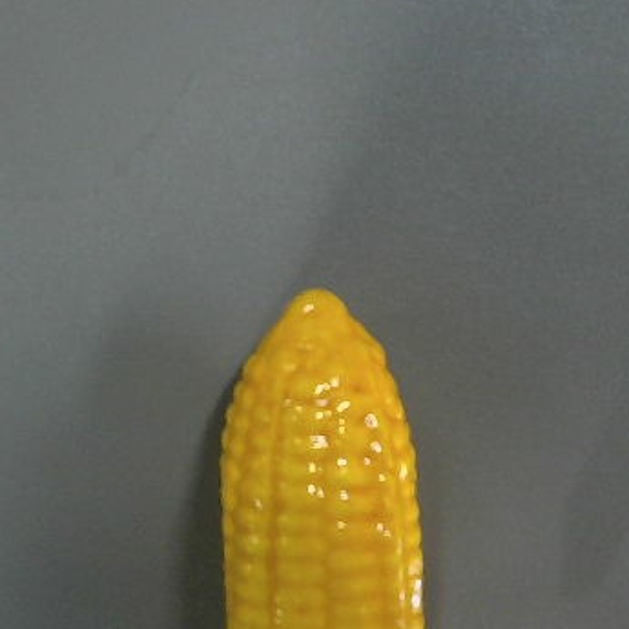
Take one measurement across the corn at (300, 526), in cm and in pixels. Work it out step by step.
Actual span ≈ 3.6 cm
Edges: (222, 528), (419, 523)
Span in pixels = √((419 − 222)² + (528 − 523)²) = 197 px
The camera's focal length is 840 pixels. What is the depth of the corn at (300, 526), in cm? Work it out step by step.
Distance from the camera = focal length × actual span / span in pixels = 840 × 3.6 / 197 = 15.4 cm
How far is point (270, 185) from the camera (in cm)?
17.8
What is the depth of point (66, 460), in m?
0.187
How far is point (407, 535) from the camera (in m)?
0.152
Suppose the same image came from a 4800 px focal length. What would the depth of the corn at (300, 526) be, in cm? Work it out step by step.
Distance from the camera = focal length × actual span / span in pixels = 4800 × 3.6 / 197 = 87.7 cm
